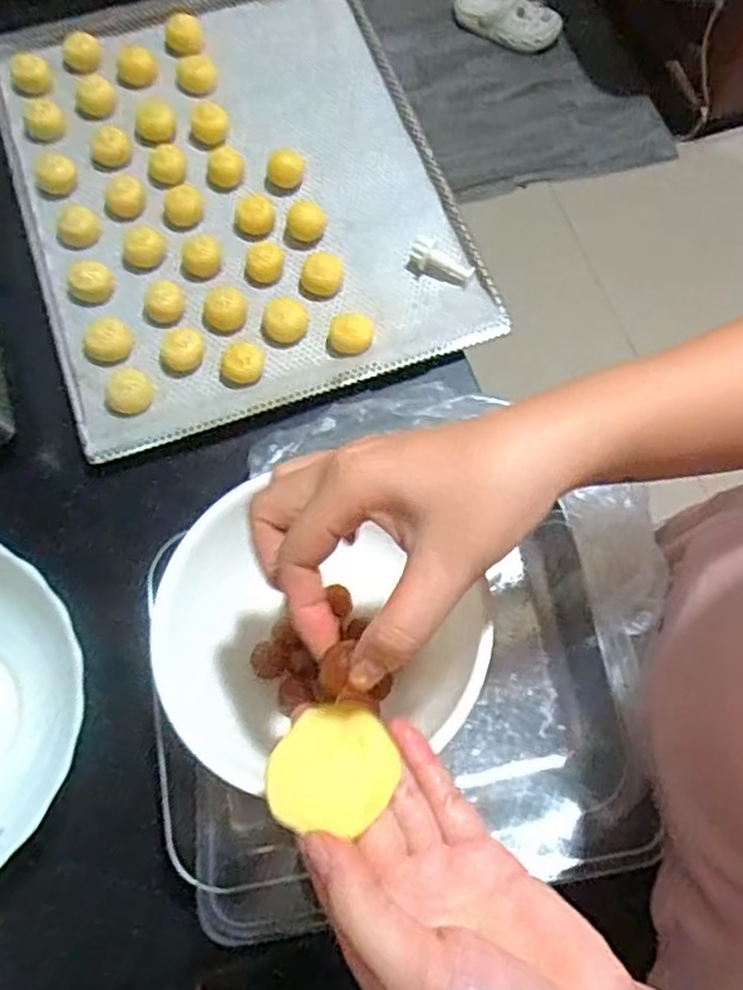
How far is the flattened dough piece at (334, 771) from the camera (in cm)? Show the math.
Opposite edges: (266, 771), (403, 771)
Physical span ≈ 5.4 cm
Apparent span = 403 - 266 = 137 px
Focal length ≈ 740 px
Depth = focal length * physical span / apparent span = 740 * 5.4 / 137 = 29.2 cm
